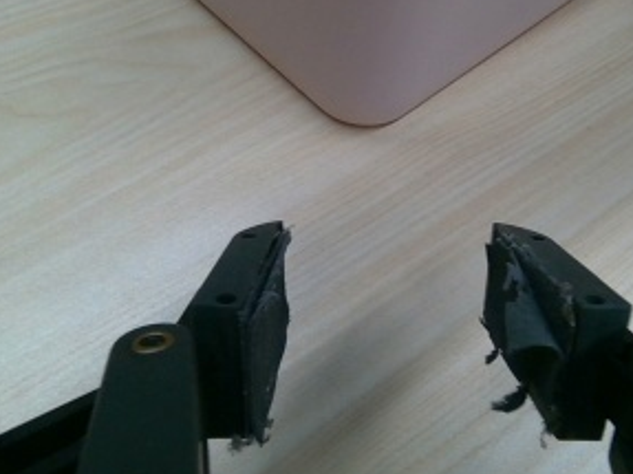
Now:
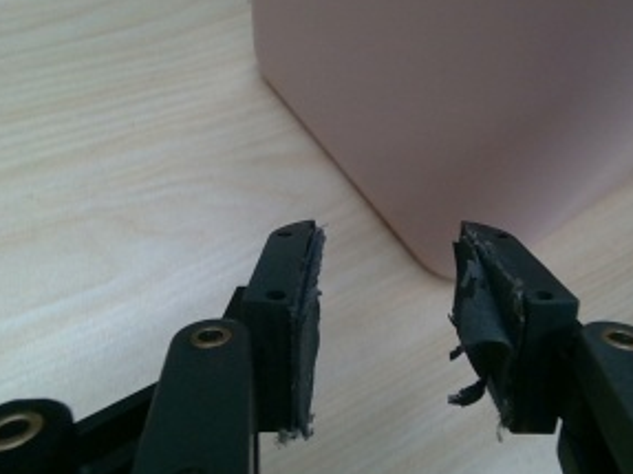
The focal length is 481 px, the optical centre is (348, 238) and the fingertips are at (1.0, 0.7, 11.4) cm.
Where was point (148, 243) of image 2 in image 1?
[29, 125]
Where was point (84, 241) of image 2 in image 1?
out of view
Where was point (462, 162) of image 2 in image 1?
out of view
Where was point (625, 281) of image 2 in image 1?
[553, 112]
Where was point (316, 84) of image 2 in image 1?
out of view
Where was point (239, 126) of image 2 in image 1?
[127, 7]
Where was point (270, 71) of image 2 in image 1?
out of view
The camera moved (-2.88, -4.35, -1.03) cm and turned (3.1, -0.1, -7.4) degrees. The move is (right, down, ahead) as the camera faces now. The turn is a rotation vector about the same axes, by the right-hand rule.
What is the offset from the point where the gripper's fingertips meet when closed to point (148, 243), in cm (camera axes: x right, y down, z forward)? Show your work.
Same point in image 1: (29, 125)
Lens distortion: small
Without the rotation = (29, 125) rotated by (-3.1, 0.1, 7.4) degrees = (50, 113)
Shift in y = 113 - 243 = -130 px
Pixels from centre = 113 - 238 = -125 px
Depth = (focal length · move down - pixels from centre · move ahead) / shift = (481 · (-4.35) - (-125) · (-1.03)) / (-130) = (-2092.35 - 128.75) / (-130) = -2221.1 / (-130) = 17.1 cm
Right of the camera = (x - centre x) · depth / focal length = (148 - 348) · 17.1 / 481 = -7.1 cm
Down from the camera = (y - centre y) · depth / focal length = (243 - 238) · 17.1 / 481 = 0.2 cm
Offset = (right, down, depth) - fingertips = (-7.1, 0.2, 17.1) - (1.0, 0.7, 11.4) = (-8.1, -0.5, 5.7) cm
Between the fingers? no
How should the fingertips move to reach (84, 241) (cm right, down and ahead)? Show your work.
Same point in image 1: out of view, so can't triangulate
Depth by eye ≈ 16.5 cm
Right of the camera = (x - centre x) · depth / focal length = (84 - 348) · 16.5 / 481 = -9.1 cm
Down from the camera = (y - centre y) · depth / focal length = (241 - 238) · 16.5 / 481 = 0.1 cm
Offset = (right, down, depth) - fingertips = (-9.1, 0.1, 16.5) - (1.0, 0.7, 11.4) = (-10.1, -0.6, 5.1) cm
Between the fingers? no
